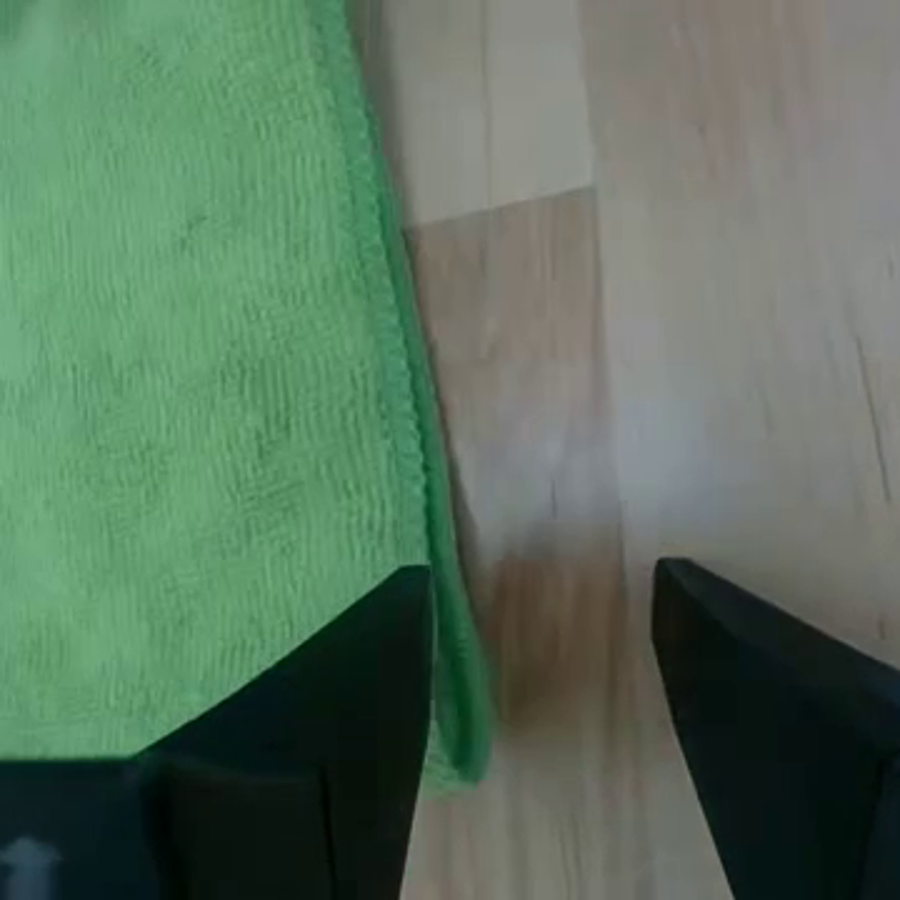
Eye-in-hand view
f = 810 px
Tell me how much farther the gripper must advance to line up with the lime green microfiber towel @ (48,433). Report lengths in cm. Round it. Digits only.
4

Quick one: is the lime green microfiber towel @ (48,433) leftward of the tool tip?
yes

